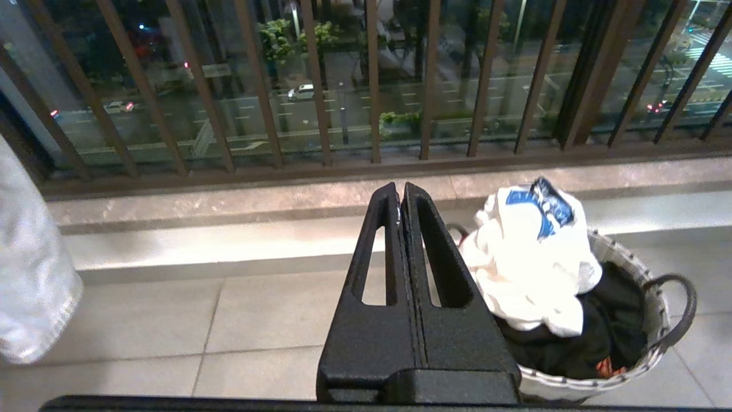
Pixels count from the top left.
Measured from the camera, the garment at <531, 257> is 62.2 centimeters away.
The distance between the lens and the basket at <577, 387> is 55.6 centimeters.
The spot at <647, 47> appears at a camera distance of 84.3 centimeters.
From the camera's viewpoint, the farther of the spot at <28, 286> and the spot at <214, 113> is the spot at <214, 113>.
